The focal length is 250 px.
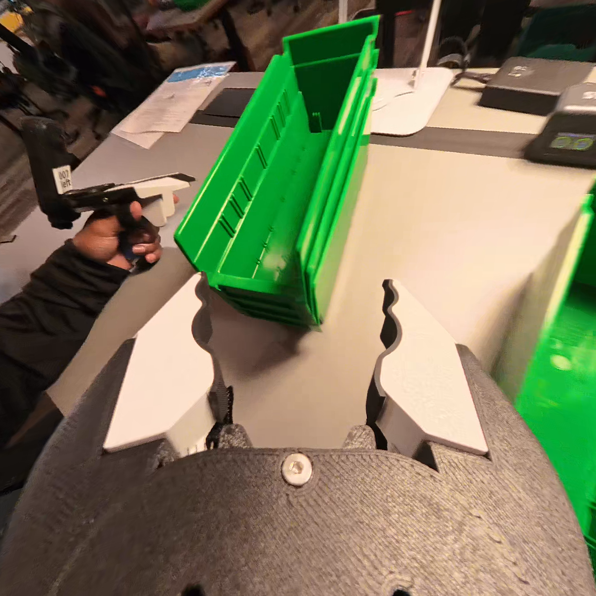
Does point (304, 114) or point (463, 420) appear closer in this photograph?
point (463, 420)

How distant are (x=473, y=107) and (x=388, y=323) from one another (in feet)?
1.486

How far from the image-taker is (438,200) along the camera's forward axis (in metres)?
0.320

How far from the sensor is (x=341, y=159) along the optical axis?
0.674ft

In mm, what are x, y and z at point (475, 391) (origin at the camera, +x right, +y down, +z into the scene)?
(51, 27, 72)

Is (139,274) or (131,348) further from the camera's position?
(139,274)

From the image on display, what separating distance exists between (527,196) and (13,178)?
484.6cm

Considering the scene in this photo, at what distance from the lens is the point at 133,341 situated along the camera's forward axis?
0.085 meters

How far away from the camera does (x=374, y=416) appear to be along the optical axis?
0.076m

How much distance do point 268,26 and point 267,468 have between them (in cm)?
429.5

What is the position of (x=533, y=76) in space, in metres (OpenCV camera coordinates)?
(0.309, -0.291, 0.329)

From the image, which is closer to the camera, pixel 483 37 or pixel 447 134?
pixel 447 134

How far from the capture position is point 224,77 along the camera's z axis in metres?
0.636

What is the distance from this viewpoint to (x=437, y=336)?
0.091 meters

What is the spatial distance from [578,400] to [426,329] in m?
0.222

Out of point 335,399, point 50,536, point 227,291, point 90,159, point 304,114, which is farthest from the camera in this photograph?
point 90,159

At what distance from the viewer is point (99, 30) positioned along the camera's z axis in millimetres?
1483

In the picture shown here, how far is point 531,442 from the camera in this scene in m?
0.060

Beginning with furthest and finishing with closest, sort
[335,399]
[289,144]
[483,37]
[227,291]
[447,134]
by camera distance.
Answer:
[483,37] > [447,134] > [289,144] > [335,399] > [227,291]

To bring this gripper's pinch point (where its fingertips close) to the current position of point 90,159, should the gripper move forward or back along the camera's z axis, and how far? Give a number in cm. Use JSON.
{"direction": "forward", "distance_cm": 49.5}

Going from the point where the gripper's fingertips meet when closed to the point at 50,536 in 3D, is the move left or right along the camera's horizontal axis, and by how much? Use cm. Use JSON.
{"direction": "left", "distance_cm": 4.2}

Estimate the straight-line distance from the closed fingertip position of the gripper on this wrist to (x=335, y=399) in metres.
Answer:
0.161

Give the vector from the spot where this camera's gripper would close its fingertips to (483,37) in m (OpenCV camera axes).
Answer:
(1.106, -1.535, 1.336)

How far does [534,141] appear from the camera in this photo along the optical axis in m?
0.294

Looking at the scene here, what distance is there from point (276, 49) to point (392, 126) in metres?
3.245

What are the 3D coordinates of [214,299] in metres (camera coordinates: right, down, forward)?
(-0.116, 0.002, 0.349)

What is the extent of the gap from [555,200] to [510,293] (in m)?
0.130
